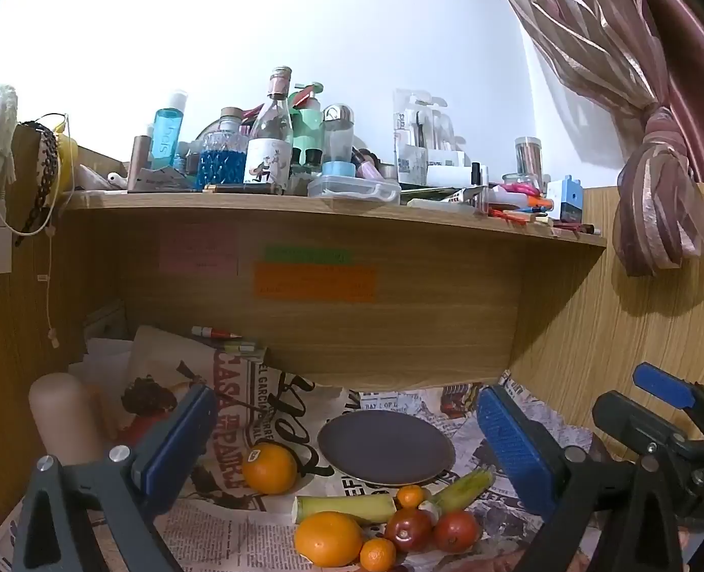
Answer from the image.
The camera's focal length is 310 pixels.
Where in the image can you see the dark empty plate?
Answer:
x=386, y=447
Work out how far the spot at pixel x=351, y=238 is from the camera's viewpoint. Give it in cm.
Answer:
51.5cm.
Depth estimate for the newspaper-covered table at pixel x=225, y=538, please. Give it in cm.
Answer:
21.4cm.
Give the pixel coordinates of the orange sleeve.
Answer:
I can't answer that: there isn't an orange sleeve in the photo.
